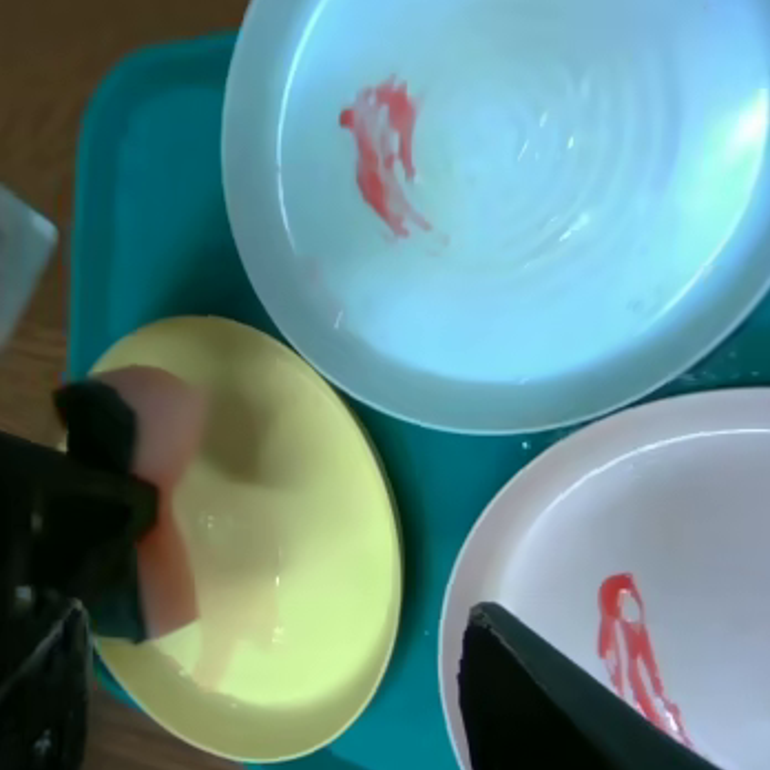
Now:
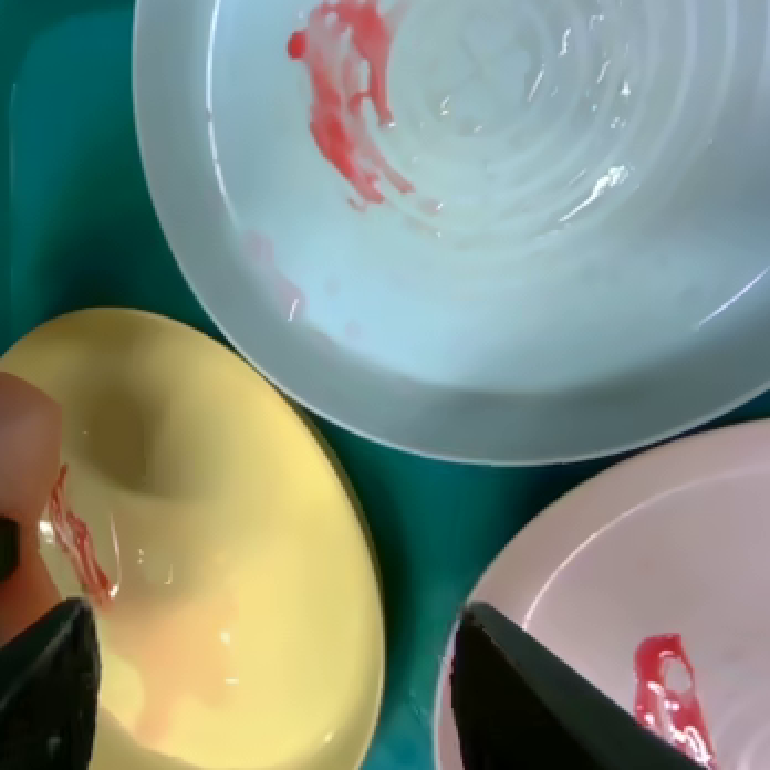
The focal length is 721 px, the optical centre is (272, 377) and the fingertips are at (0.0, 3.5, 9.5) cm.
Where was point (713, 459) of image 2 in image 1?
[652, 428]
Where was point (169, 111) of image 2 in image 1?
[247, 164]
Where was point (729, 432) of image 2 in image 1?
[658, 406]
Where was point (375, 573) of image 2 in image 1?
[398, 542]
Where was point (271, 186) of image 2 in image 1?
[324, 225]
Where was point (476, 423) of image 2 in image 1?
[477, 406]
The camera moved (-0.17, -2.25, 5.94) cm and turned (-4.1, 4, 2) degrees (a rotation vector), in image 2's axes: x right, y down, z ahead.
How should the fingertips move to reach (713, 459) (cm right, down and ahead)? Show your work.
Match in image 1: (652, 428)
Lens distortion: small
Without the rotation = (652, 428) rotated by (4.1, -4, -2) degrees = (590, 364)
Parallax in x = 590 - 713 = -123 px
Pixels from centre = 590 - 272 = 318 px
Depth = (focal length * move right - pixels from centre * move ahead) / parallax = (721 * (-0.17) - 318 * 5.94) / (-123) = (-122.57 - 1888.92) / (-123) = -2011.49 / (-123) = 16.4 cm
Right of the camera = (x - centre x) * depth / focal length = (713 - 272) * 16.4 / 721 = 10.0 cm
Down from the camera = (y - centre y) * depth / focal length = (459 - 377) * 16.4 / 721 = 1.9 cm
From the fingertips = (right, down, depth) - fingertips = (10.0, 1.9, 16.4) - (0.0, 3.5, 9.5) = (10.0, -1.6, 6.9) cm
Between the fingers? no
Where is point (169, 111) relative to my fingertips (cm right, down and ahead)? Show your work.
Match in image 1: (247, 164)
Lens distortion: small
Without the rotation = (247, 164) rotated by (4.1, -4, -2) degrees = (187, 107)
Parallax in x = 187 - 169 = 18 px
Pixels from centre = 187 - 272 = -85 px
Depth = (focal length * move right - pixels from centre * move ahead) / parallax = (721 * (-0.17) - (-85) * 5.94) / 18 = (-122.57 - (-504.9)) / 18 = 382.33 / 18 = 21.2 cm
Right of the camera = (x - centre x) * depth / focal length = (169 - 272) * 21.2 / 721 = -3.0 cm
Down from the camera = (y - centre y) * depth / focal length = (111 - 377) * 21.2 / 721 = -7.8 cm
From the fingertips = (right, down, depth) - fingertips = (-3.0, -7.8, 21.2) - (0.0, 3.5, 9.5) = (-3.0, -11.3, 11.7) cm
Between the fingers? no
